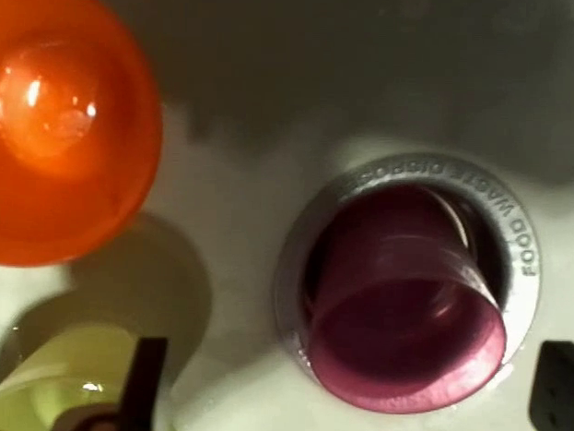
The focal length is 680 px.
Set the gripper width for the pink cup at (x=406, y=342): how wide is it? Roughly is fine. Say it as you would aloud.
seven centimetres

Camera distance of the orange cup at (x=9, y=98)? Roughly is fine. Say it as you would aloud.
twenty-five centimetres

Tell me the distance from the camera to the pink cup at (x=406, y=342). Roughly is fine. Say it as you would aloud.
thirty centimetres

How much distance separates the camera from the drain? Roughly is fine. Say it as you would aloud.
twenty-eight centimetres

